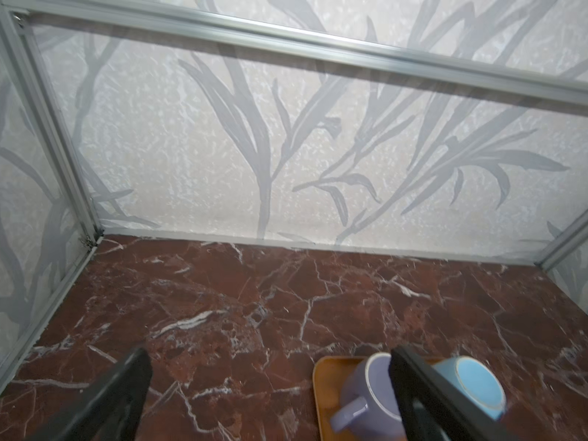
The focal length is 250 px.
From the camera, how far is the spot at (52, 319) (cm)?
36.4 cm
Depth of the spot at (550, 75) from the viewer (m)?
0.473 m
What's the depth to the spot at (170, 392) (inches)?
13.3 in
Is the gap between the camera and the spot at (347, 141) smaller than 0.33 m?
No
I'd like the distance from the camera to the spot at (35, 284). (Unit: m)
0.400 m
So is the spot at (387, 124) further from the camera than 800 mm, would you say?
No
